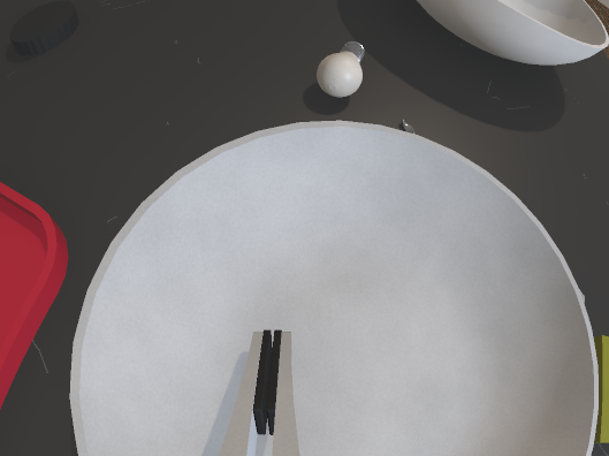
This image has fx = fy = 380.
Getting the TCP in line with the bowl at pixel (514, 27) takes 0.126 meters right and 0.113 meters up.
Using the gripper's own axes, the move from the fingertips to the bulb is 0.027 meters right, 0.078 meters up and 0.092 meters forward.
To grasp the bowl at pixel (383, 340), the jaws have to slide right.
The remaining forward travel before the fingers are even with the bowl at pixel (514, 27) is 0.117 meters.
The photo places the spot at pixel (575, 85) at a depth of 0.244 meters.
